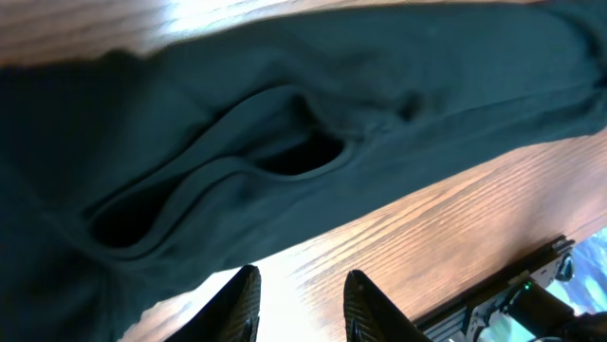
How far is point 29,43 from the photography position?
0.458 feet

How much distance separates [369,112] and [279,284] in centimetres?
16.8

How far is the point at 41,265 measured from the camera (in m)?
0.18

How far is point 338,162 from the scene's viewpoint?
0.737 ft

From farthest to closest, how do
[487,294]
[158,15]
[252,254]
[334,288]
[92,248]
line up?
1. [487,294]
2. [334,288]
3. [252,254]
4. [92,248]
5. [158,15]

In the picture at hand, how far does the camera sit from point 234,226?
0.711 feet

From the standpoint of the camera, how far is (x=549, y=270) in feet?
1.60

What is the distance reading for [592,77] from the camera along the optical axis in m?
0.32

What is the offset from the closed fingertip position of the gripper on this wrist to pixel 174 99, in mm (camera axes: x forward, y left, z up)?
(74, 70, 74)

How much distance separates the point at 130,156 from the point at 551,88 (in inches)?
14.92

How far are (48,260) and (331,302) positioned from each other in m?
0.24

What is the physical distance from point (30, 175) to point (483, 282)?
53.2 centimetres

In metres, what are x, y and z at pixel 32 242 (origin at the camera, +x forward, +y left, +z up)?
(0.172, 0.154, -0.040)

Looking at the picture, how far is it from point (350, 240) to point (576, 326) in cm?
31.8

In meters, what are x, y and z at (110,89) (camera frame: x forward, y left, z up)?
(0.156, 0.099, 0.042)

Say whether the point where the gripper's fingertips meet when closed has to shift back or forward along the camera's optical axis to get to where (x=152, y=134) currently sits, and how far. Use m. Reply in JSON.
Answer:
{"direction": "forward", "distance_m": 0.074}

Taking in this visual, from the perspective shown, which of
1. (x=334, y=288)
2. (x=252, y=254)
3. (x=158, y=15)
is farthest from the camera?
(x=334, y=288)

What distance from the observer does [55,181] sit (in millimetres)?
161

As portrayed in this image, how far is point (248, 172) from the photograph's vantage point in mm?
202

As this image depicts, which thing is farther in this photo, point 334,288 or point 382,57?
point 334,288

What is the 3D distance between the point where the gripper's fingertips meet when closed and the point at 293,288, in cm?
20.5

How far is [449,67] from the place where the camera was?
9.49 inches

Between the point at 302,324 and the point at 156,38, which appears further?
the point at 302,324

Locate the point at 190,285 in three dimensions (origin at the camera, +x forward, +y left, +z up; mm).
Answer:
(223, 83, -83)

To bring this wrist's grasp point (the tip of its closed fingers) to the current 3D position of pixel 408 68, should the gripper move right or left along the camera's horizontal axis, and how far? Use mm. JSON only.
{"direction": "right", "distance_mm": 77}

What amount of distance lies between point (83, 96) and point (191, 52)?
0.06 meters

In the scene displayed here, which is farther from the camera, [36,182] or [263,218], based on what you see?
[263,218]
